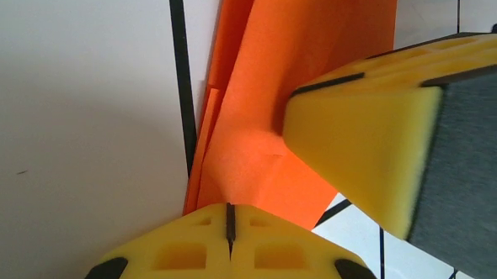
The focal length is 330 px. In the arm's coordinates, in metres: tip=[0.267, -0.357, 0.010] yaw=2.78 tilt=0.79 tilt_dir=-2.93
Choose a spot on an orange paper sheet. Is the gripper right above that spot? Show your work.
Orange paper sheet: pixel (308, 5)
Going straight down, the gripper lands at: (222, 217)
Error right in the picture ≈ 0.026 m
Error up in the picture ≈ 0.062 m
Picture right, in the arm's axes = (cos(yaw), sin(yaw)) = (cos(2.78), sin(2.78)) = (-0.935, 0.354)
Picture up, in the arm's axes = (-sin(yaw), cos(yaw)) = (-0.354, -0.935)
Move = error right · picture right + error up · picture up = 0.026 · (-0.935, 0.354) + 0.062 · (-0.354, -0.935) = (-0.046, -0.049) m
New position = tip + move = (0.267, -0.357) + (-0.046, -0.049) = (0.221, -0.406) m
Distance to move = √((-0.046)² + (-0.049)²) = 0.067 m
Lined up (within 0.02 m)? 0.067 ≥ 0.02, so no
